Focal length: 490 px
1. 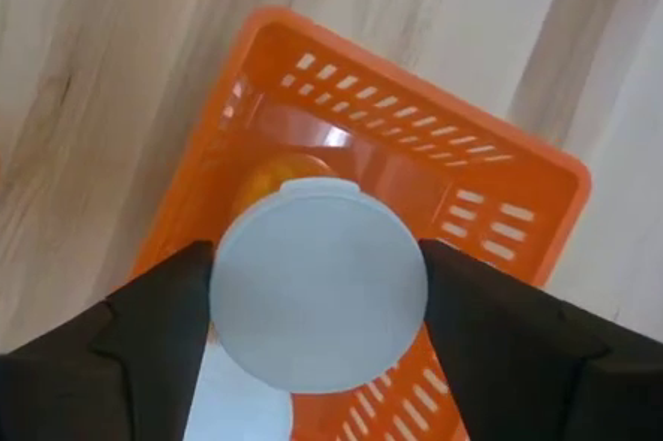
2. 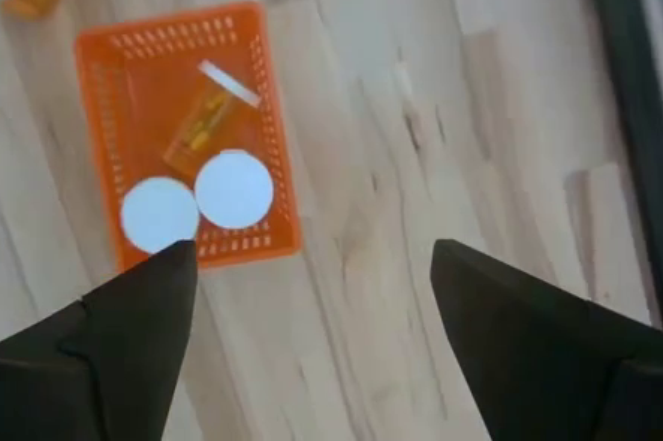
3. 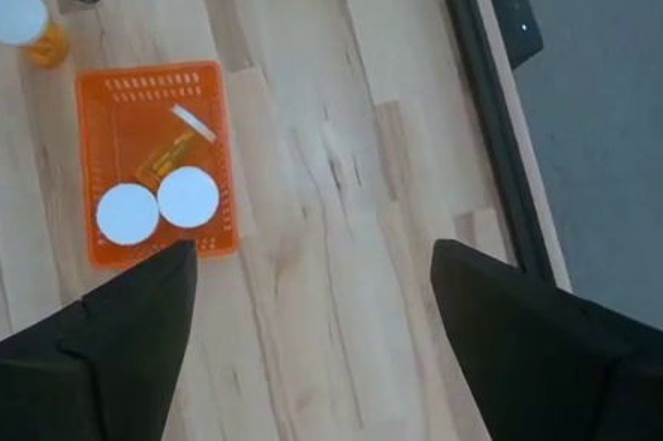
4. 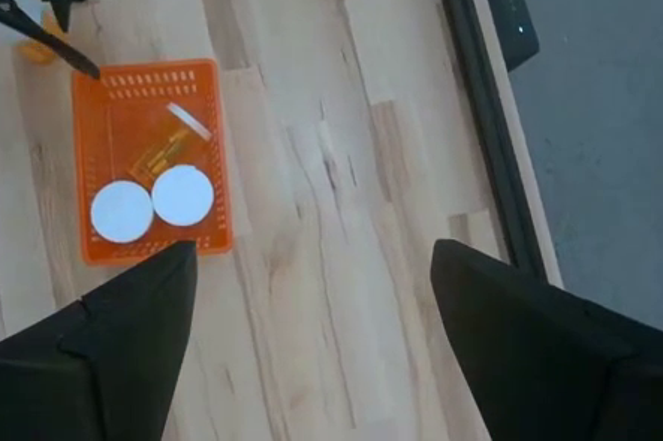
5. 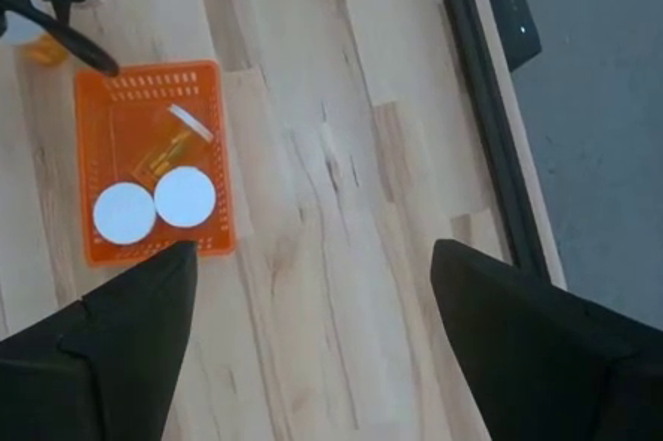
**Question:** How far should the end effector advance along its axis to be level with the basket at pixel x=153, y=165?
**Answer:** 30.0 cm

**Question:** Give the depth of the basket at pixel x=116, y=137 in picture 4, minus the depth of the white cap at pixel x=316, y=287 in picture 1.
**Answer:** 32.7 cm

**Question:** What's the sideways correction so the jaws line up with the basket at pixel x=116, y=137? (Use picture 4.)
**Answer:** left: 14.3 cm

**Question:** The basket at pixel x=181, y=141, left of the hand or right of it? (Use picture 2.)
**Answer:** left

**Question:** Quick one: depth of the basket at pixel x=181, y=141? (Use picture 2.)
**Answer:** 34.1 cm

